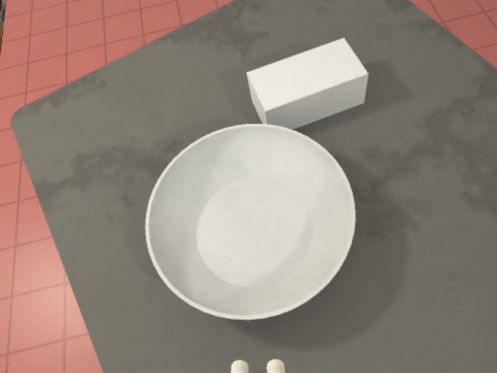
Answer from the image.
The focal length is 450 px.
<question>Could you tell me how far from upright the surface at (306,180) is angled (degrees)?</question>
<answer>48°</answer>
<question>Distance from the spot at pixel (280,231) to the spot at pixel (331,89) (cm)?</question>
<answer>13.5 centimeters</answer>
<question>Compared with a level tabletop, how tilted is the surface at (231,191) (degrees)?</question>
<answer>0°</answer>
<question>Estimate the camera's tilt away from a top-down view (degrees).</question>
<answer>28°</answer>
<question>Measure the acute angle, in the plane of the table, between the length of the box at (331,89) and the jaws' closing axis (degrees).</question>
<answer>19°</answer>
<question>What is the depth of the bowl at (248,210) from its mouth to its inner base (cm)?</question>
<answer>3.9 centimeters</answer>
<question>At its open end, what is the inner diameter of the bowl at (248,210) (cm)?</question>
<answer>16.0 centimeters</answer>
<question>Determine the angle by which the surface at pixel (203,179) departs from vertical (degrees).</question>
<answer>47°</answer>
